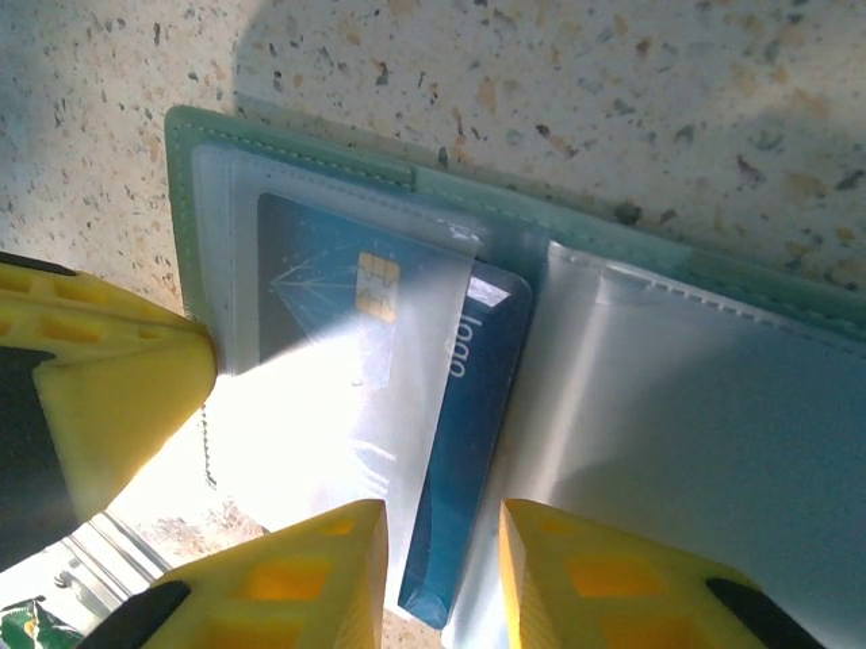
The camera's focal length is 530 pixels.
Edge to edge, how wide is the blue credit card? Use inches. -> ~0.4 inches
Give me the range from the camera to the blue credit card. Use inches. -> ~3.6 inches
